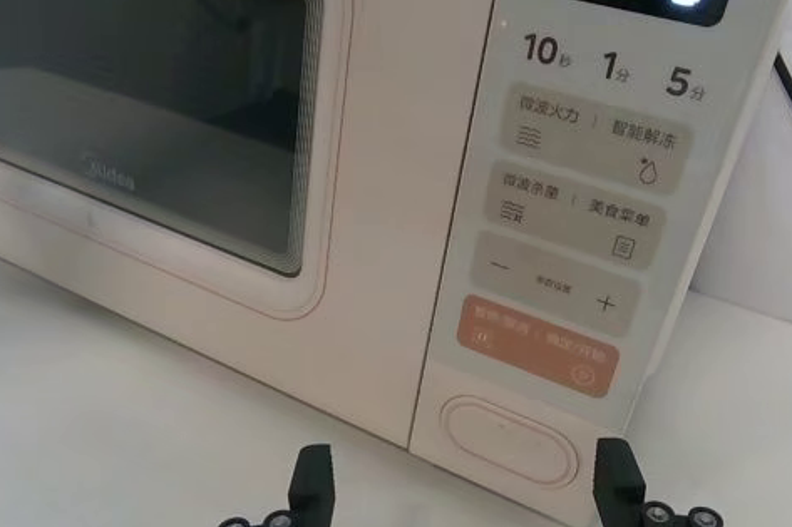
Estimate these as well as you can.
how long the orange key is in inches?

approximately 2.3 inches

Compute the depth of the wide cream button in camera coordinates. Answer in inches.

approximately 10.3 inches

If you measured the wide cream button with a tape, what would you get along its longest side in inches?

approximately 2.3 inches

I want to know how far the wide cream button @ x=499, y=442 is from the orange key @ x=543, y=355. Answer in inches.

approximately 1.8 inches

